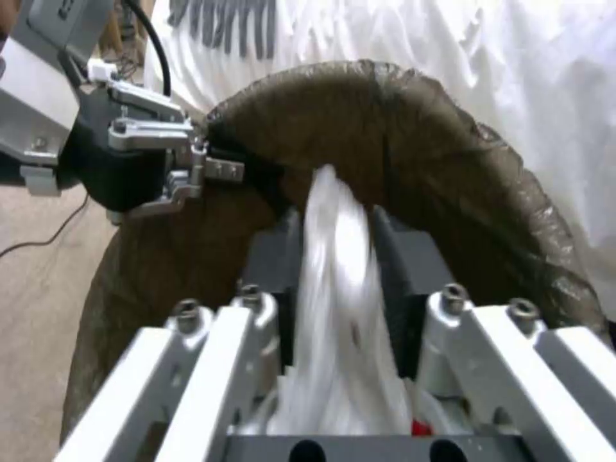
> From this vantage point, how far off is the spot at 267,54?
~674 millimetres
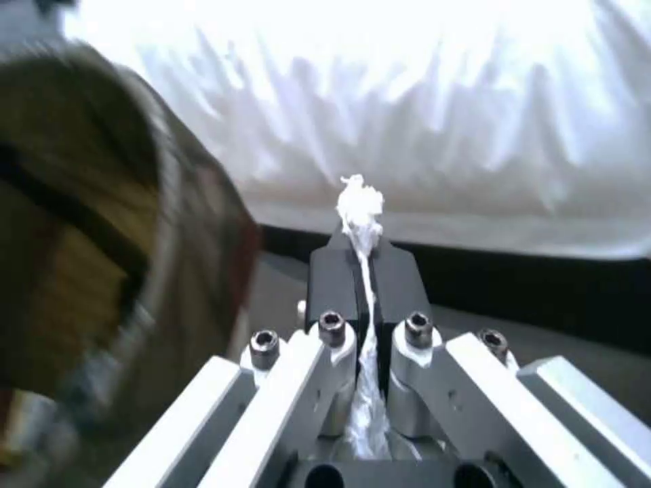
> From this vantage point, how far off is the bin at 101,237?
~359 millimetres
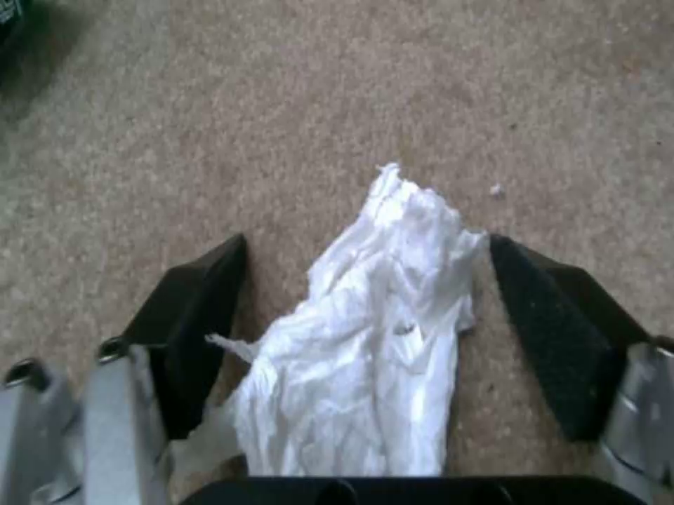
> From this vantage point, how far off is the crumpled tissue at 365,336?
~103 millimetres
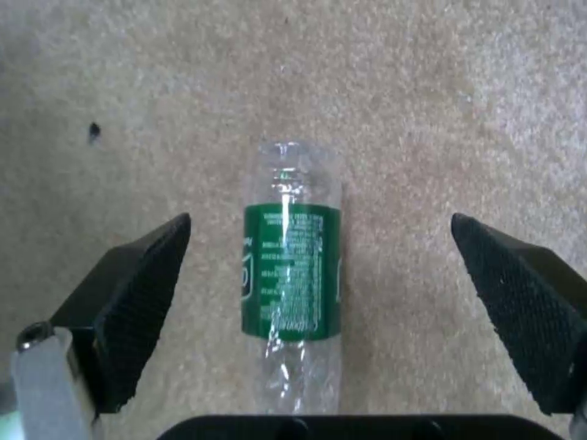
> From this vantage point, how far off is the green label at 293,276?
~159 millimetres
